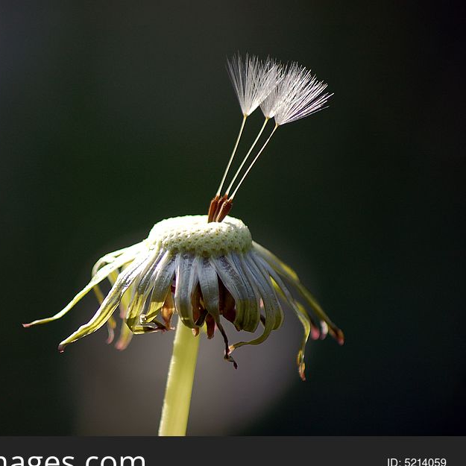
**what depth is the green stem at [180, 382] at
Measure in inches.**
about 5 in

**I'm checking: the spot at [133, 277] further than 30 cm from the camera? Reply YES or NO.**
NO

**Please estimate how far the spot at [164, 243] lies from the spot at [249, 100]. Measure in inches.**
about 1 in

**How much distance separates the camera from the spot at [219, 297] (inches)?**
about 5 in

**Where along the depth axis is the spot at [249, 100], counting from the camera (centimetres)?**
about 13 cm

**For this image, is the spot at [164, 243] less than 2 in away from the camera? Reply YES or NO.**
NO

